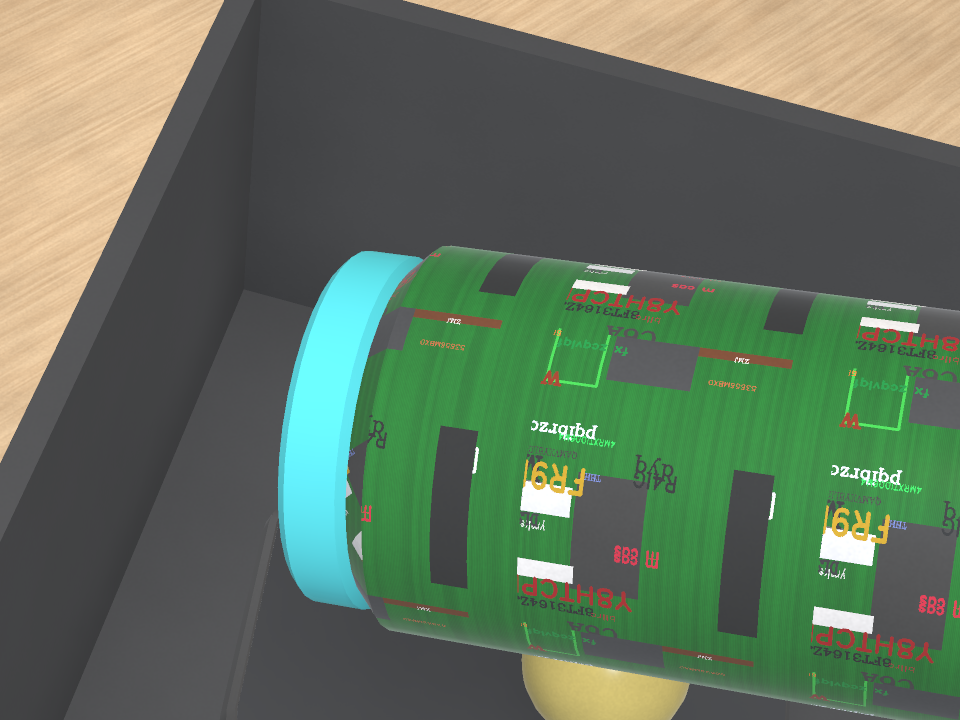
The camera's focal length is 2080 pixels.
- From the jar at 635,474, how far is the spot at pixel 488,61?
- A straight line from the jar at 635,474 to the spot at pixel 488,61 would be 5.8 in long.
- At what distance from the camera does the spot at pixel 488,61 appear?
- From the viewpoint of this photo, the spot at pixel 488,61 is 20.1 in away.
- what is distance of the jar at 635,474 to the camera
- The distance between the camera and the jar at 635,474 comes out to 15.8 in.
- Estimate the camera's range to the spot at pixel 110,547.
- Looking through the camera, the spot at pixel 110,547 is about 20.0 in away.
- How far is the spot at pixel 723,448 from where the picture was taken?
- The image puts the spot at pixel 723,448 at a depth of 15.7 in.
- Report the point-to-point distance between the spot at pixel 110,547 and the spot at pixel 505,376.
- Straight-line distance, the spot at pixel 110,547 to the spot at pixel 505,376: 5.6 in.
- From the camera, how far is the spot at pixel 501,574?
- The distance between the camera and the spot at pixel 501,574 comes out to 16.3 in.
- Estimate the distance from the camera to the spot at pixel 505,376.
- The distance from the camera to the spot at pixel 505,376 is 16.2 in.
